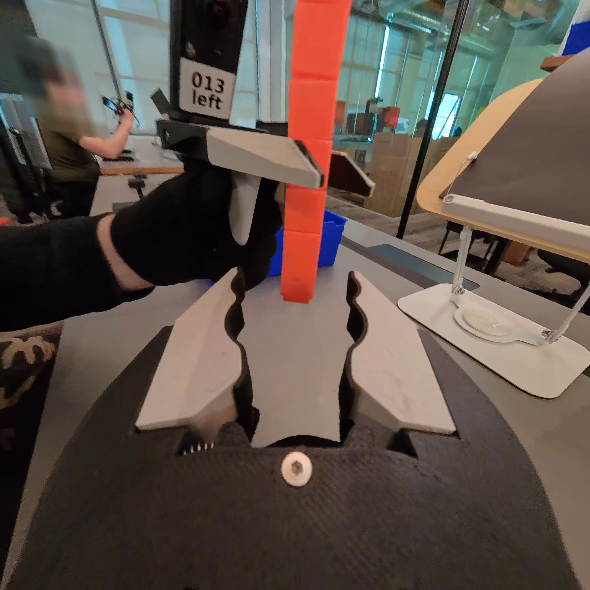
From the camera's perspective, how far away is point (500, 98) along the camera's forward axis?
388 millimetres

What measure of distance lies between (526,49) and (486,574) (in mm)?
5829

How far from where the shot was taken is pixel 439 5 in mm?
3957

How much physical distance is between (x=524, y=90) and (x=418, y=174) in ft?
4.955

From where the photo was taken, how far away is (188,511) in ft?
0.143

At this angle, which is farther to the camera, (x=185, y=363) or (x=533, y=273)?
(x=533, y=273)

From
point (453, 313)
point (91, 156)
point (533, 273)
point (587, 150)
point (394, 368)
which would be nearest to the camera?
point (394, 368)

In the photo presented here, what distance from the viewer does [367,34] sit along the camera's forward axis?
468.6cm

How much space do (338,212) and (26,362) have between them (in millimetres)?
3585

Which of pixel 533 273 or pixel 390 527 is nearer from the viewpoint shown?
pixel 390 527

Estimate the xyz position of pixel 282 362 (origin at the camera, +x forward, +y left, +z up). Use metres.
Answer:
(0.321, 0.016, -0.086)

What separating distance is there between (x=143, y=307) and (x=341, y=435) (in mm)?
351

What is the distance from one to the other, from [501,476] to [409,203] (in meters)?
2.036

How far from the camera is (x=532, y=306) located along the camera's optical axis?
0.453 meters

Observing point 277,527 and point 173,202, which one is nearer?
point 277,527

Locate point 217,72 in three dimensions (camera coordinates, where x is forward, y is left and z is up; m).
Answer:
(0.182, 0.055, 0.159)

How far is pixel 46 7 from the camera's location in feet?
10.140

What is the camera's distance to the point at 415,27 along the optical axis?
4.506m

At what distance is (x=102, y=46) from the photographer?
3456mm

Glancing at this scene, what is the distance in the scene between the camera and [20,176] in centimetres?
155.6

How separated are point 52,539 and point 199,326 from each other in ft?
0.186

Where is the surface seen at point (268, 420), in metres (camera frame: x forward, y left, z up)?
(0.254, 0.027, -0.128)

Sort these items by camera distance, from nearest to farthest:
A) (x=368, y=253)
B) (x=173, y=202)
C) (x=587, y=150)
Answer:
1. (x=173, y=202)
2. (x=587, y=150)
3. (x=368, y=253)
